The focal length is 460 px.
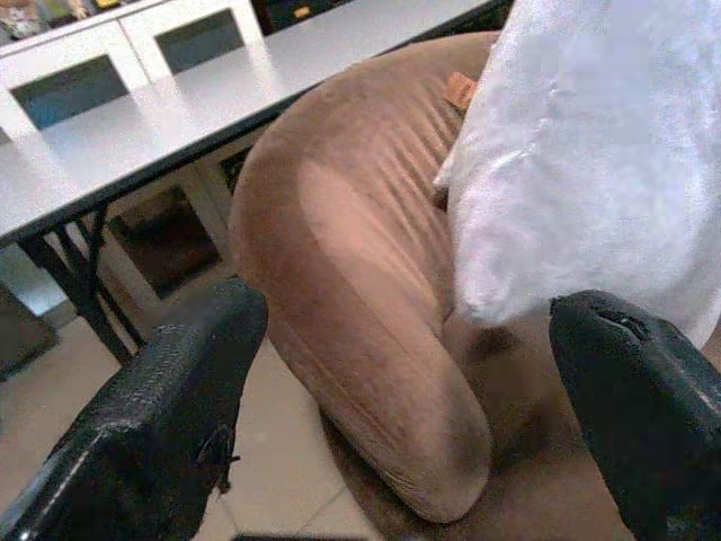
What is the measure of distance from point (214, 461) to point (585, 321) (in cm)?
7.1

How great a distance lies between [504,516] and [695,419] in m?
0.529

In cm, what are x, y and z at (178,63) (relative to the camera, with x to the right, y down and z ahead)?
(-50.7, -55.8, 124.5)

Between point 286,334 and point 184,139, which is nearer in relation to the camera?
point 286,334

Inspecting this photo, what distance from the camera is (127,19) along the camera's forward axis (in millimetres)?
1137

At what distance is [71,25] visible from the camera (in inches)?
42.44

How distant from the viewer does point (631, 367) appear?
7.3 cm

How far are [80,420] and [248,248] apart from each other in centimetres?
47.1

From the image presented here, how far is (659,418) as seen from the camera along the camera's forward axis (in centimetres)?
6.7

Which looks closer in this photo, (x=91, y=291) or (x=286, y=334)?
(x=286, y=334)

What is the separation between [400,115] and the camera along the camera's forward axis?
0.711 meters

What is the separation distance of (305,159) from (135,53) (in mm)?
871

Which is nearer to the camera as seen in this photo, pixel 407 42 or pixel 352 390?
pixel 352 390

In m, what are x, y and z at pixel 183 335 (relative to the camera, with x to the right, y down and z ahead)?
(-0.028, 0.010, 0.072)

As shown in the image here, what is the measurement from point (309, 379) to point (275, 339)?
5.7cm

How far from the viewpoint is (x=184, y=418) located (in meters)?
0.065

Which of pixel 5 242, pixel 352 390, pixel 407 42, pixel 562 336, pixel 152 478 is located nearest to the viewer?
pixel 152 478

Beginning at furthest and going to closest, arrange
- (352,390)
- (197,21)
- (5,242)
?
(197,21)
(5,242)
(352,390)

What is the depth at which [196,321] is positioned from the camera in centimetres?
7.6

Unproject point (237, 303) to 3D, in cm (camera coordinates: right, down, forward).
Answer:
(-2.4, 0.6, 8.5)

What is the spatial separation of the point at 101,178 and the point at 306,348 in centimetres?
45.0

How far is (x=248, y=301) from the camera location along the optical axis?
8.9 centimetres

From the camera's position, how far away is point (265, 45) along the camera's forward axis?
119.9 centimetres
